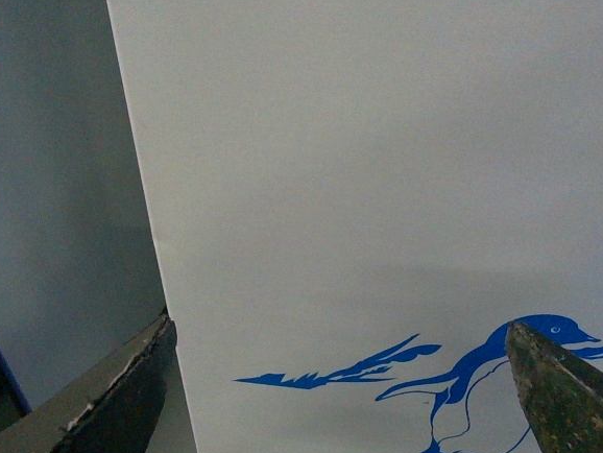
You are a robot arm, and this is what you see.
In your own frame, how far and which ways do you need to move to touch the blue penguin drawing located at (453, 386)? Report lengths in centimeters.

6.9 right, 10.2 down, 7.2 forward

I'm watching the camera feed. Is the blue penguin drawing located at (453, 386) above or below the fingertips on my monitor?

below

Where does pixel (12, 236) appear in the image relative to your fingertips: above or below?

above

